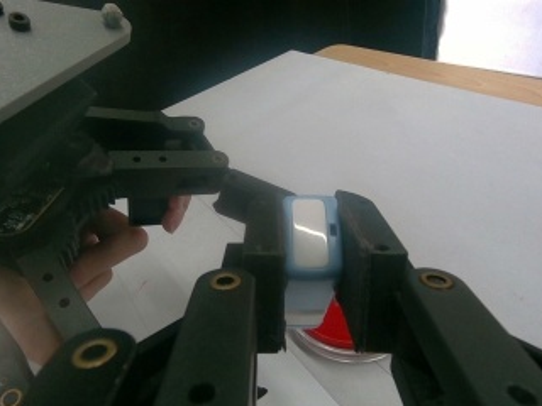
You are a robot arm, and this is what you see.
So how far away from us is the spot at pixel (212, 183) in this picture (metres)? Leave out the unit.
0.154
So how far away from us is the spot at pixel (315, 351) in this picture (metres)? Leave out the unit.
0.208
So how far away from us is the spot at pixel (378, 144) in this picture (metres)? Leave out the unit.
0.351
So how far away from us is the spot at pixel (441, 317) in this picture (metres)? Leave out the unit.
0.060
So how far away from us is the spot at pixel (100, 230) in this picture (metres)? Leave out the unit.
0.176
